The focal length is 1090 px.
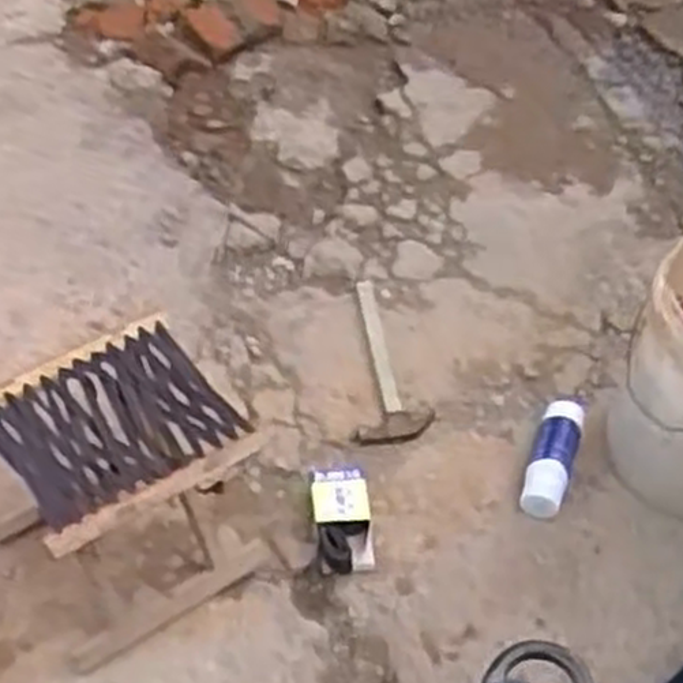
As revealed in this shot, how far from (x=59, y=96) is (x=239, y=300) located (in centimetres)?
71.0

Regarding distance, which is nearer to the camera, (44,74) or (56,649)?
(56,649)

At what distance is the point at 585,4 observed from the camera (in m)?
2.635

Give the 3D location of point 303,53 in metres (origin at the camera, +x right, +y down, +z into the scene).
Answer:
(-0.079, -0.584, 2.284)

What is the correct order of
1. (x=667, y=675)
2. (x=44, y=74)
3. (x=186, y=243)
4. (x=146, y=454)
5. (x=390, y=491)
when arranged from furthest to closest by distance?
(x=44, y=74) → (x=186, y=243) → (x=390, y=491) → (x=667, y=675) → (x=146, y=454)

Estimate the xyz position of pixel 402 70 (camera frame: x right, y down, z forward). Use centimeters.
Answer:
(12.8, -56.8, 235.8)

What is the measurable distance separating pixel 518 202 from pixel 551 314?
0.919 feet

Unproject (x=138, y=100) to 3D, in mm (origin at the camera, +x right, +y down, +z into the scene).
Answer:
(-405, -478, 2209)

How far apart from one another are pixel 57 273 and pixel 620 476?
98.5 centimetres

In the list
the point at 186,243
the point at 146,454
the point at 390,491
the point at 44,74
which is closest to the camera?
the point at 146,454

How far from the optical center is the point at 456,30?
2486mm

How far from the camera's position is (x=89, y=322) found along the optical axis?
5.684 feet

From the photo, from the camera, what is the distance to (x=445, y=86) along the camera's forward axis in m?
2.280

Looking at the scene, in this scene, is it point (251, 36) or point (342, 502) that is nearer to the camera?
point (342, 502)

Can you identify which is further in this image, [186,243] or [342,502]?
[186,243]

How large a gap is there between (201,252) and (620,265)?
2.431 ft

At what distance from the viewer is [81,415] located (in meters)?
1.292

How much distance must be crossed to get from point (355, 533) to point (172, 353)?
0.365 meters

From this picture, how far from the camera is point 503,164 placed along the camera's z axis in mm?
2163

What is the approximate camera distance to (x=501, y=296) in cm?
188.5

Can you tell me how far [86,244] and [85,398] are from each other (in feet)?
2.148

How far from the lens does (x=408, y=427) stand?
1.644 meters

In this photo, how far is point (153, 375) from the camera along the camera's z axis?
1.332 metres
